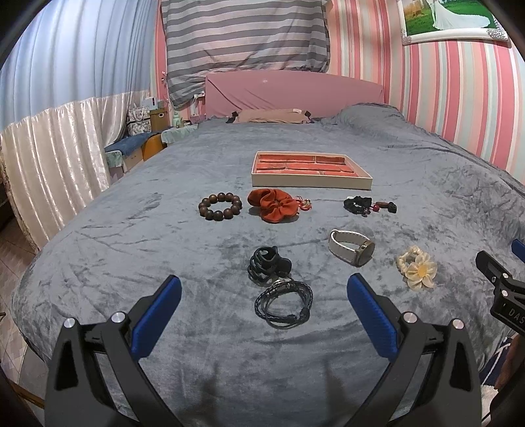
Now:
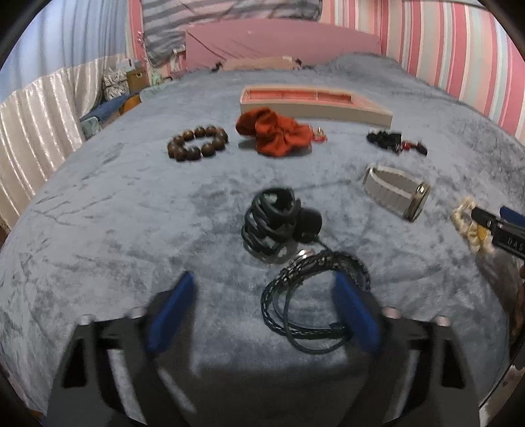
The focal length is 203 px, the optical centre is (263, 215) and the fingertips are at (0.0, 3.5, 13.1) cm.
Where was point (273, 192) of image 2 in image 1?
[265, 249]
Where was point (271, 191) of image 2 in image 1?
[264, 248]
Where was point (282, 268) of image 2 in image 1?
[267, 288]
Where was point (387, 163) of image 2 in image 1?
[352, 225]
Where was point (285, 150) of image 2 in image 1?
[279, 218]
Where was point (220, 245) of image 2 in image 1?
[235, 276]
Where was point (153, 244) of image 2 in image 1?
[196, 272]
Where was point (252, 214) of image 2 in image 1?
[253, 260]
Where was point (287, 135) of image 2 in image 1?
[281, 207]
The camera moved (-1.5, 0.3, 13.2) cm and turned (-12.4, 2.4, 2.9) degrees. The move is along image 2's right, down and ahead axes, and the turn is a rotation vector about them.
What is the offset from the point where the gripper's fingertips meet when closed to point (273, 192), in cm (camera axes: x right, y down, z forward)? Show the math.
Match in image 1: (265, 249)
Lens distortion: too large to triangulate
Depth ≈ 13.8 cm
Right of the camera = (x - centre x) × depth / focal length = (273 - 263) × 13.8 / 203 = 0.7 cm
Down from the camera = (y - centre y) × depth / focal length = (192 - 215) × 13.8 / 203 = -1.6 cm
Offset = (right, down, depth) - fingertips = (0.7, -1.6, 13.8) - (0.0, 3.5, 13.1) = (0.7, -5.1, 0.7) cm
Would closing now pinch that exact spot? no
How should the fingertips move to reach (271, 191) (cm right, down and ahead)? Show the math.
Match in image 1: (264, 248)
Lens distortion: small
Without the rotation = (264, 248) rotated by (12.4, -2.4, -2.9) degrees = (256, 204)
Disparity in x = 256 - 271 = -15 px
Pixels from centre = 256 - 263 = -7 px
Depth = (focal length × move right - pixels from centre × move ahead) / disparity = (203 × (-1.5) - (-7) × 13.2) / (-15) = (-304.5 - (-92.4)) / (-15) = -212.1 / (-15) = 14.1 cm
Right of the camera = (x - centre x) × depth / focal length = (271 - 263) × 14.1 / 203 = 0.6 cm
Down from the camera = (y - centre y) × depth / focal length = (191 - 215) × 14.1 / 203 = -1.7 cm
Offset = (right, down, depth) - fingertips = (0.6, -1.7, 14.1) - (0.0, 3.5, 13.1) = (0.6, -5.2, 1.0) cm
Would closing now pinch that exact spot? no
